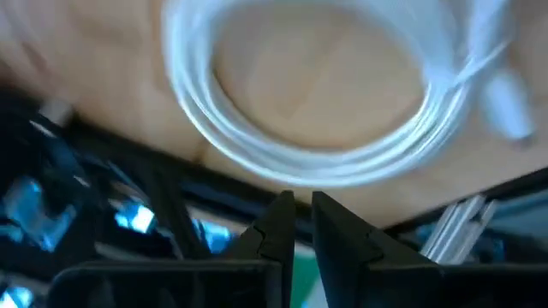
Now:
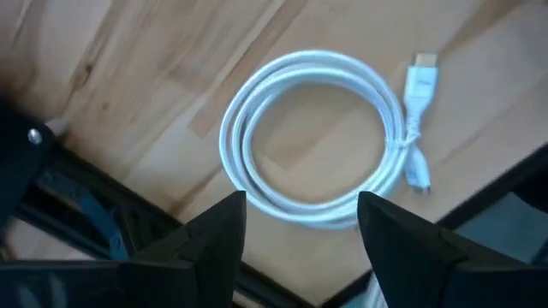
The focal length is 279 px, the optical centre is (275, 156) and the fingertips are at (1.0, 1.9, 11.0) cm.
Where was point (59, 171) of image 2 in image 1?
[83, 148]
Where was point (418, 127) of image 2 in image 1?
[492, 37]
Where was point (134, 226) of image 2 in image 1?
[157, 185]
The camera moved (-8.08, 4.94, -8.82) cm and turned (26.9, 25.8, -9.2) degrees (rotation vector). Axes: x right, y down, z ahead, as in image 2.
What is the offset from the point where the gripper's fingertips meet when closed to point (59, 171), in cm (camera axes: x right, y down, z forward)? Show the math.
Match in image 1: (83, 148)
Lens distortion: small
With the camera's turn undone = (83, 148) rotated by (-26.9, -25.8, 9.2) degrees = (-268, 259)
Parallax in x = -268 − 59 = -327 px
Pixels from centre = -268 − 275 = -543 px
Depth = (focal length × move right − pixels from centre × move ahead) ÷ parallax = (279 × (-8.08) − (-543) × (-8.82)) ÷ (-327) = (-2254.32 − 4789.26) ÷ (-327) = -7043.58 ÷ (-327) = 21.5 cm
Right of the camera ≈ -16.9 cm
Down from the camera ≈ 1.2 cm
Offset = (right, down, depth) − fingertips = (-16.9, 1.2, 21.5) − (1.0, 1.9, 11.0) = (-17.9, -0.7, 10.5) cm
Would closing now pinch that exact spot? no
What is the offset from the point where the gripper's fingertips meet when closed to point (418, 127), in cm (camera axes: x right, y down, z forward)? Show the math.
Match in image 1: (492, 37)
Lens distortion: small
With the camera's turn undone = (492, 37) rotated by (-26.9, -25.8, 9.2) degrees = (331, 203)
Parallax in x = 331 − 418 = -87 px
Pixels from centre = 331 − 275 = 56 px
Depth = (focal length × move right − pixels from centre × move ahead) ÷ parallax = (279 × (-8.08) − 56 × (-8.82)) ÷ (-87) = (-2254.32 − (-493.92)) ÷ (-87) = -1760.4 ÷ (-87) = 20.2 cm
Right of the camera = (x − centre x) × depth ÷ focal length = (418 − 275) × 20.2 ÷ 279 = 10.4 cm
Down from the camera = (y − centre y) × depth ÷ focal length = (127 − 156) × 20.2 ÷ 279 = -2.1 cm
Offset = (right, down, depth) − fingertips = (10.4, -2.1, 20.2) − (1.0, 1.9, 11.0) = (9.4, -4.0, 9.2) cm
Would closing now pinch that exact spot? no
